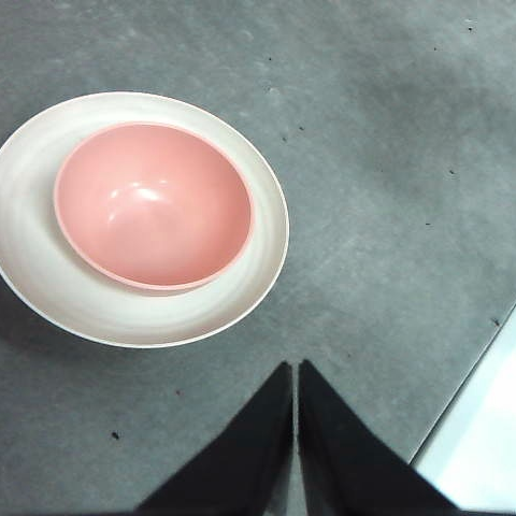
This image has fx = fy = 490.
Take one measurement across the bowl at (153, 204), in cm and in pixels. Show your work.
True size ≈ 12.7 cm
Edge pixels: (55, 206), (251, 206)
Size in the image = 251 - 55 = 196 px
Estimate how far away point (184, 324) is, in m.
0.308
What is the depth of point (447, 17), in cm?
64.3
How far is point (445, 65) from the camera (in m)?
0.593
